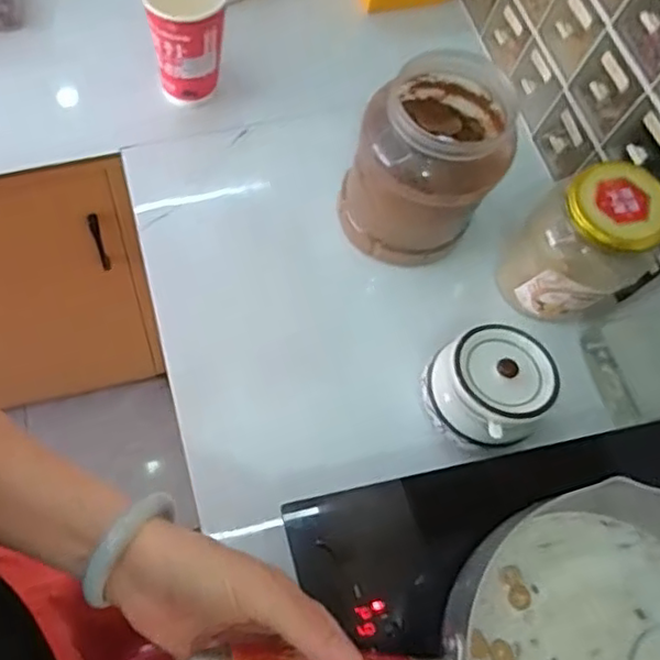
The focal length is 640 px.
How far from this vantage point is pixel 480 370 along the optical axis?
1.822 feet

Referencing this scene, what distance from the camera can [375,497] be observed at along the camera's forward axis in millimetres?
493

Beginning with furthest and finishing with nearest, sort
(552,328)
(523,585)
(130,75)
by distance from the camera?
(130,75) > (552,328) > (523,585)

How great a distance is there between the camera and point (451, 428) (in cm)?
57.5

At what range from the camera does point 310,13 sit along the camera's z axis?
81.9 cm

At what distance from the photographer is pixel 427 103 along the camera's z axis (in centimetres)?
64.4

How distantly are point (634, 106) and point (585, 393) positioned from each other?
0.27 m

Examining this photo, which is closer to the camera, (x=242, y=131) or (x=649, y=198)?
(x=649, y=198)

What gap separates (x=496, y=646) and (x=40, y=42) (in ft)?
2.61

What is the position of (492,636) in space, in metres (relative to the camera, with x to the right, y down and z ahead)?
(0.100, 0.197, 0.441)

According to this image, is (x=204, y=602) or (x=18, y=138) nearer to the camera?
(x=204, y=602)

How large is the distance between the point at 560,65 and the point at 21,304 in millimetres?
744

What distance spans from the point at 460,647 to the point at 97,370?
2.722ft

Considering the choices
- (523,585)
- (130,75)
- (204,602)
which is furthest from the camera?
(130,75)

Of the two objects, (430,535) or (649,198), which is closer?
(430,535)

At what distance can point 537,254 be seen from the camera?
24.08 inches

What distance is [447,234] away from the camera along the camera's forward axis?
0.65 m

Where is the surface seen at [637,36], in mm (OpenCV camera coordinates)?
(263, -259, 613)

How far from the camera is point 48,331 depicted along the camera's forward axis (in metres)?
0.93

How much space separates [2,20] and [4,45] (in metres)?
0.03

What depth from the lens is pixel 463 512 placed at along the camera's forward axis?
0.50 metres

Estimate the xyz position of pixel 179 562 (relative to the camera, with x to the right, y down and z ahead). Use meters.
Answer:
(-0.078, 0.119, 0.320)

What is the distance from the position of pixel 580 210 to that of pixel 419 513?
280mm
